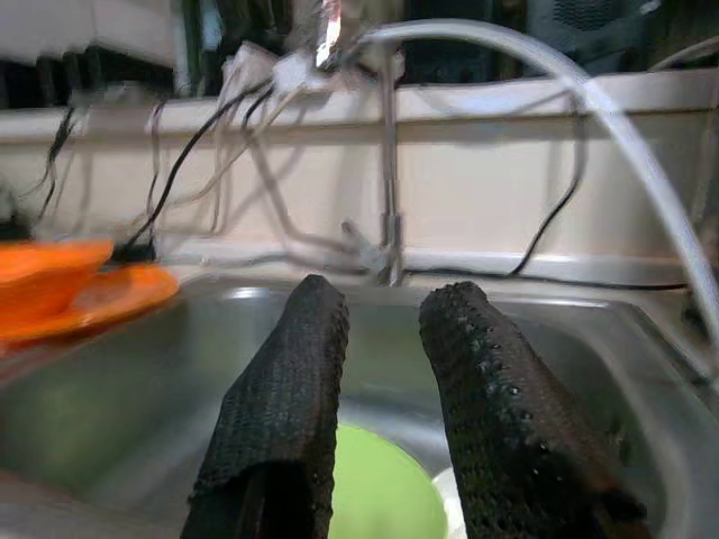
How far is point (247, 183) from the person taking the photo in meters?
0.665

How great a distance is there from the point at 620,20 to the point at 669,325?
347mm

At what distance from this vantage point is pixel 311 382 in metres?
0.065

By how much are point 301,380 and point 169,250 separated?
728 mm

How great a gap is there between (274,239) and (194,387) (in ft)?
0.784

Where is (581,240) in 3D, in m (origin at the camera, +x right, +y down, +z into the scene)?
(0.262, -0.022, 0.536)

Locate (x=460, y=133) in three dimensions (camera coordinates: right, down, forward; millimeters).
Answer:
(119, -154, 547)

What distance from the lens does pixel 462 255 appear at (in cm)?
58.1

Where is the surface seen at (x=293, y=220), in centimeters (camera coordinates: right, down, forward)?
(-10.1, -5.7, 65.7)

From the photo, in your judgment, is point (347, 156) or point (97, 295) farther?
point (347, 156)

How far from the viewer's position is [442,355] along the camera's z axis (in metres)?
0.091

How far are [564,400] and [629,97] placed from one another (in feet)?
1.664

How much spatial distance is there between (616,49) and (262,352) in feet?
1.945

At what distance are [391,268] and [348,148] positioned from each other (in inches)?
7.01

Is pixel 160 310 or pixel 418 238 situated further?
pixel 418 238

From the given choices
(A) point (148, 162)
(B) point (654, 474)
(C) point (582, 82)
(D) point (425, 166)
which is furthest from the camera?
(A) point (148, 162)

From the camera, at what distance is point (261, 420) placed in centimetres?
5.9

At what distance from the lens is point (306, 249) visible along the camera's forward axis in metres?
0.654

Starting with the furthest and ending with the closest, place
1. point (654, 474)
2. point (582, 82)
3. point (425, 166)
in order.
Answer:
1. point (425, 166)
2. point (582, 82)
3. point (654, 474)

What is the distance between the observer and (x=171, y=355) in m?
0.524

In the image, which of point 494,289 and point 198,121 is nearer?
point 494,289

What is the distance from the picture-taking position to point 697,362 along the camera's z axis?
0.352 metres

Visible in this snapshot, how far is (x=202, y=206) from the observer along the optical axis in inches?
27.53
